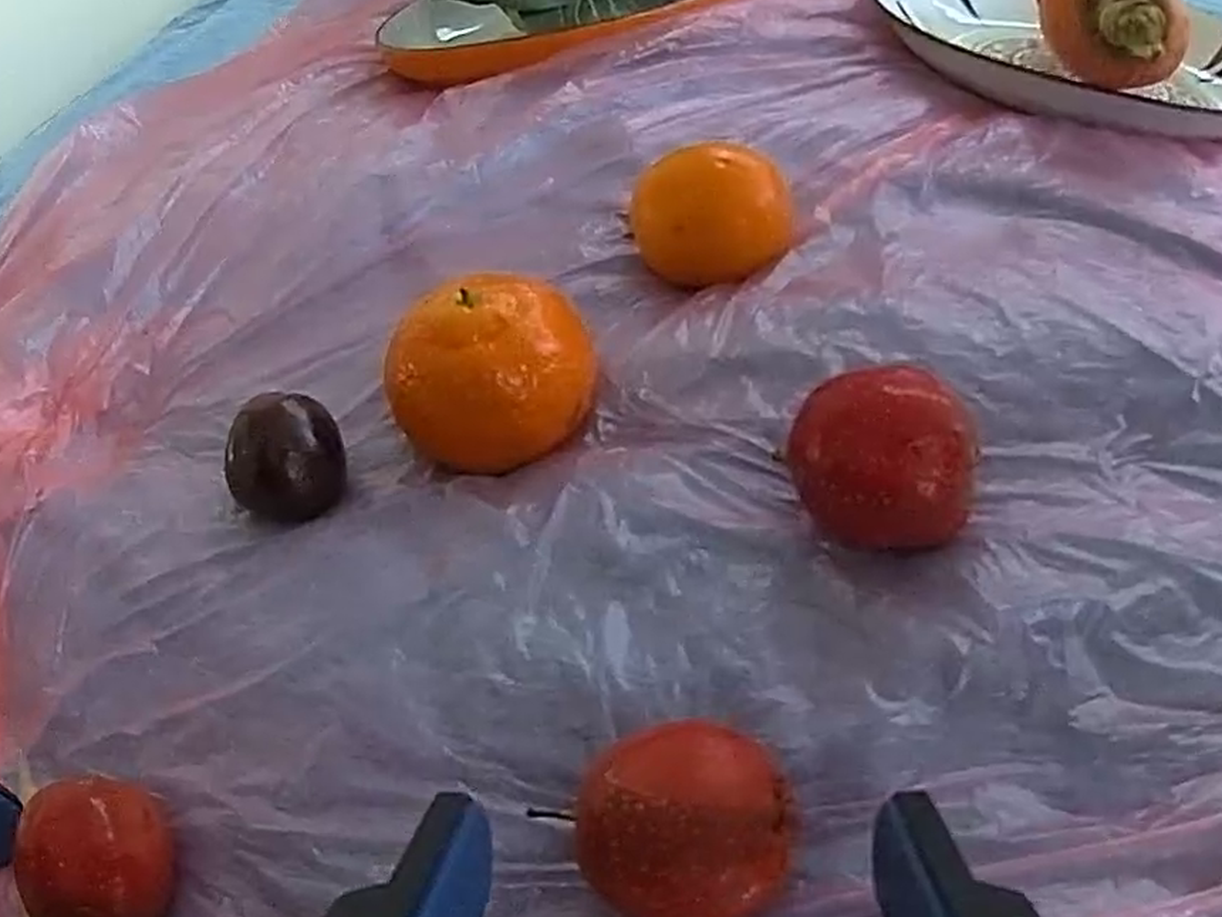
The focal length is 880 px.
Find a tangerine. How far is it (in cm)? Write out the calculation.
Pixel: (489, 370)
Edge pixels: (390, 412), (588, 333)
Apparent size = sqrt((588 - 390)^2 + (412 - 333)^2) = 213 px
Actual size ≈ 4.5 cm
Depth = focal length * actual size / apparent size = 880 * 4.5 / 213 = 18.6 cm
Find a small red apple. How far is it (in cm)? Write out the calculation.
Pixel: (884, 441)
Edge pixels: (786, 457), (975, 457)
Apparent size = 975 - 786 = 189 px
Actual size ≈ 3.4 cm
Depth = focal length * actual size / apparent size = 880 * 3.4 / 189 = 15.8 cm
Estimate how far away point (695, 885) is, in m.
0.12
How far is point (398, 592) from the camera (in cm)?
16.6
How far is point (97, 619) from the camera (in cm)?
17.0
